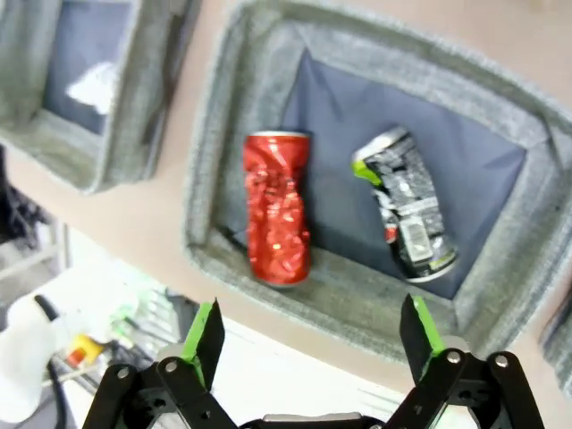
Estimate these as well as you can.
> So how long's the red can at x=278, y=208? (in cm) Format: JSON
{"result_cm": 12.3}
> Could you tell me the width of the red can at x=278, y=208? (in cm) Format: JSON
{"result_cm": 4.8}
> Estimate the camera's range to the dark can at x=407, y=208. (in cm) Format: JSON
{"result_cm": 22.9}
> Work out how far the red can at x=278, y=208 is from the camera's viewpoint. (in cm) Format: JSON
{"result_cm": 25.5}
